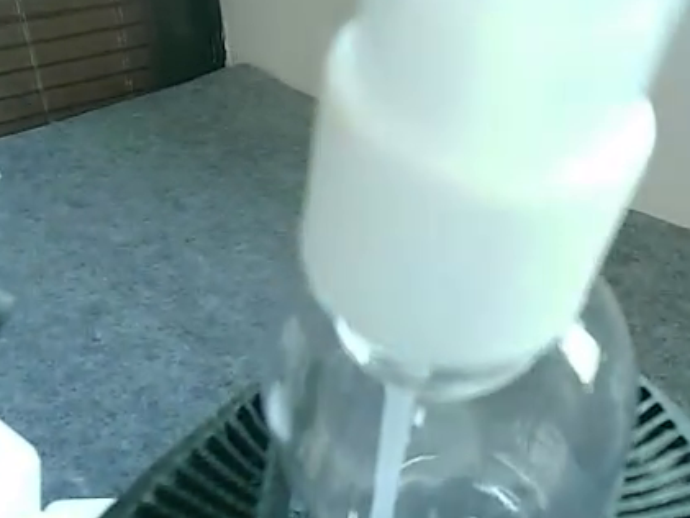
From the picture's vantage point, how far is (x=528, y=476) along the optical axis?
0.093 meters

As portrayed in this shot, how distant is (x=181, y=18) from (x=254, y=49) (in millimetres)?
83

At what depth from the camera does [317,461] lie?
0.325 feet

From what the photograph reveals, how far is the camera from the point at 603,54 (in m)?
0.058

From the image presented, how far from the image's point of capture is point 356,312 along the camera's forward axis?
7.9 centimetres

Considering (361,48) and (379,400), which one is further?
(379,400)

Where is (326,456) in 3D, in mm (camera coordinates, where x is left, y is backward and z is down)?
(2, -98, 26)

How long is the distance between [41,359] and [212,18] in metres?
0.515

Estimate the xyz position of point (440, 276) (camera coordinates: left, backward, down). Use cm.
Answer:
(-0.9, -7.1, 0.2)

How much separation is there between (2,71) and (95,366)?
17.21 inches

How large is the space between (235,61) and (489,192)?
2.656 ft

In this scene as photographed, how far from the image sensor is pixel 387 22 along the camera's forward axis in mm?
61

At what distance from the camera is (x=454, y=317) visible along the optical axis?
7.4cm

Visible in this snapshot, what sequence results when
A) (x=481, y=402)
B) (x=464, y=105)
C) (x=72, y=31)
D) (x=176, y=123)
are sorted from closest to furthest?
(x=464, y=105), (x=481, y=402), (x=176, y=123), (x=72, y=31)

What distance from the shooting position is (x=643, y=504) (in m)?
0.090

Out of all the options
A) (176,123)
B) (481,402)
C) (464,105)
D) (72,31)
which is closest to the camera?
(464,105)

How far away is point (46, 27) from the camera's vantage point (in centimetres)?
72.3

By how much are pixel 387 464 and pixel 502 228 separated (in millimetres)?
40

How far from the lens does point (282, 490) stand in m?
0.102

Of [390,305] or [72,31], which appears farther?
[72,31]

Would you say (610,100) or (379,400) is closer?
(610,100)

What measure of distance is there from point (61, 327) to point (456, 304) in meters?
0.397

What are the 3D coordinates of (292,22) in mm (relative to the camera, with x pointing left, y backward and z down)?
(52, -731, -234)
